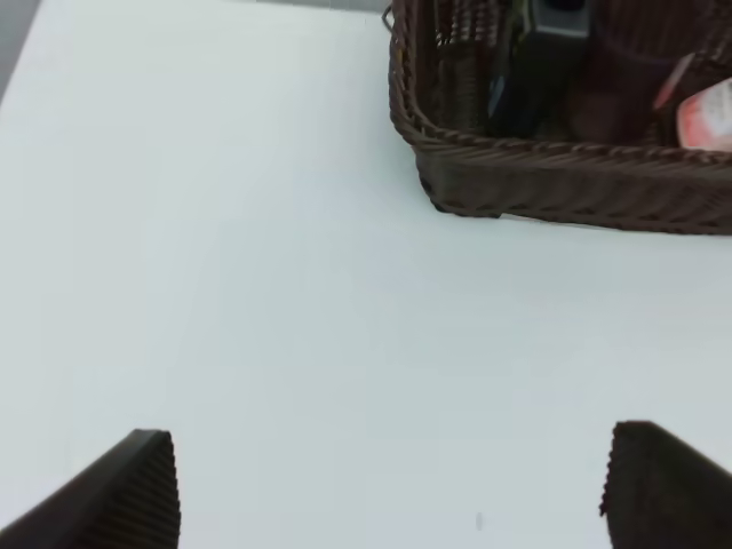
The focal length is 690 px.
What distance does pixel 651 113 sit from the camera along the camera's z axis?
47.1 centimetres

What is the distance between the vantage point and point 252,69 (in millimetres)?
519

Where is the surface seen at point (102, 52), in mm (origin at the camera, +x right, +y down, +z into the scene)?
(-193, -161, 517)

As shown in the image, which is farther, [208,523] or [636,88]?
[636,88]

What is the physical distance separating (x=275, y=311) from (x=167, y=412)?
86 mm

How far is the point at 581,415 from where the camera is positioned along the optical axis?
416 millimetres

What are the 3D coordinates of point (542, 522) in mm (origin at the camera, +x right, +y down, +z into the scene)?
(98, 138, 386)

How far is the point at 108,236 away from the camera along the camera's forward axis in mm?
450

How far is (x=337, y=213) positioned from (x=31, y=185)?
0.203m

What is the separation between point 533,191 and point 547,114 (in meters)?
0.078

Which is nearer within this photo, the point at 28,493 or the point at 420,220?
the point at 28,493

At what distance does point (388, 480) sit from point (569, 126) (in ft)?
0.906

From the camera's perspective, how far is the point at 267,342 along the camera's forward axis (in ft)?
1.391

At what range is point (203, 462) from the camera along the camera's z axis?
0.390m

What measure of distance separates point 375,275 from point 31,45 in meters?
0.310

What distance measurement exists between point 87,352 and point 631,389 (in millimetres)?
327

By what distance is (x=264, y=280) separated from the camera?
0.443 m

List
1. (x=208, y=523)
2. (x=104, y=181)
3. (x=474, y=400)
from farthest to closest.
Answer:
(x=104, y=181) → (x=474, y=400) → (x=208, y=523)

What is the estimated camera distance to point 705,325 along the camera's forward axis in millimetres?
448

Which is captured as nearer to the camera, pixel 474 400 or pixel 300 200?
pixel 474 400

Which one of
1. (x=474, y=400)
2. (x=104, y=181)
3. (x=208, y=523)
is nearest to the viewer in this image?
(x=208, y=523)

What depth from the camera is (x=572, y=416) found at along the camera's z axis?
41.5cm

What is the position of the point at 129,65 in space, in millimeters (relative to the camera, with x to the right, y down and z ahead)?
(-172, -150, 513)
